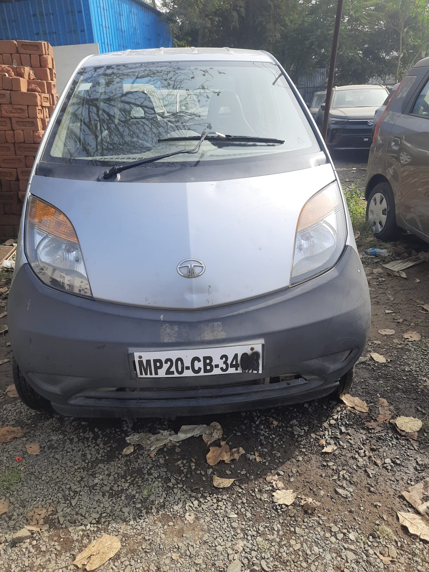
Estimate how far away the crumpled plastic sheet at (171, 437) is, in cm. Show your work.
Edge pixels: (126, 440), (209, 427)
True size: about 35.2 cm
Size in the image = sqrt((209 - 126)^2 + (440 - 427)^2) = 84 px
Focal length: about 410 px
Depth = focal length * true size / size in the image = 410 * 35.2 / 84 = 171.8 cm
